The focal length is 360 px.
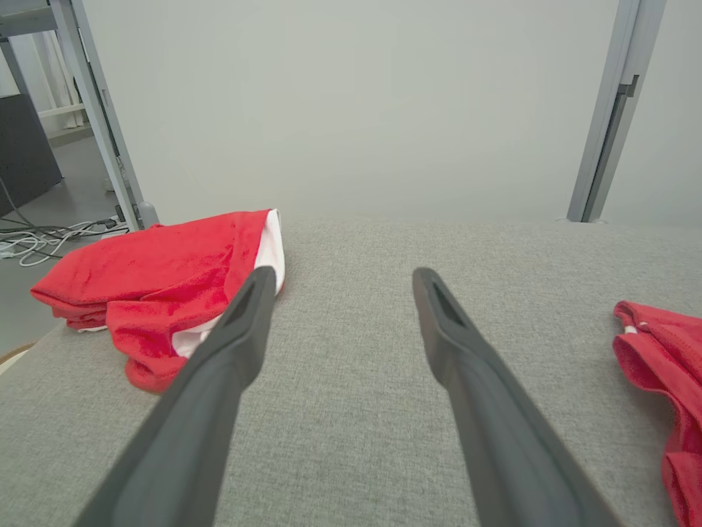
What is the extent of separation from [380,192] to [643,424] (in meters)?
0.608

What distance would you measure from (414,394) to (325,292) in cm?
12.3

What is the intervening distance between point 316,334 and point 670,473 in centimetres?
20.8

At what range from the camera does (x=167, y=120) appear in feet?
2.488

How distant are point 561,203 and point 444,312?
0.714 m

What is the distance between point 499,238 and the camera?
382 millimetres

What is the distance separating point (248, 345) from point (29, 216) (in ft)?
6.346

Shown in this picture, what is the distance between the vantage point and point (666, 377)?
0.178 m

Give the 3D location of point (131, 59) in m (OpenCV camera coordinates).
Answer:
(-0.446, -0.415, 0.704)

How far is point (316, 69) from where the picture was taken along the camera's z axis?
64.5cm

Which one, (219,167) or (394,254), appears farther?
(219,167)

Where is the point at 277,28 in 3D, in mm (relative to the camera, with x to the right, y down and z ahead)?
(-132, -421, 623)

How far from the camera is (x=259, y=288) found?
93mm

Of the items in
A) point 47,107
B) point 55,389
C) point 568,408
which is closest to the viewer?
point 568,408

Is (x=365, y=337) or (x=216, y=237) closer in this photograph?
(x=365, y=337)

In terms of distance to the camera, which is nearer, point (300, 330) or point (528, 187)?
point (300, 330)

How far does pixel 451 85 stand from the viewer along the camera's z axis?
61.1cm

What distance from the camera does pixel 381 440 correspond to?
197 millimetres

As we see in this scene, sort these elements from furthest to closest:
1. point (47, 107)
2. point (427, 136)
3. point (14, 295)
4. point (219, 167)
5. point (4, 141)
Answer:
point (47, 107) → point (4, 141) → point (14, 295) → point (219, 167) → point (427, 136)

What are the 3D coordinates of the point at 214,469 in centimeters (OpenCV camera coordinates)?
(-2.5, 3.8, 6.6)

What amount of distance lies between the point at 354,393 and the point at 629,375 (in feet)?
0.525

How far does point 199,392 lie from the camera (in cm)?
6.7

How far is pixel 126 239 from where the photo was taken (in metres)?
0.325
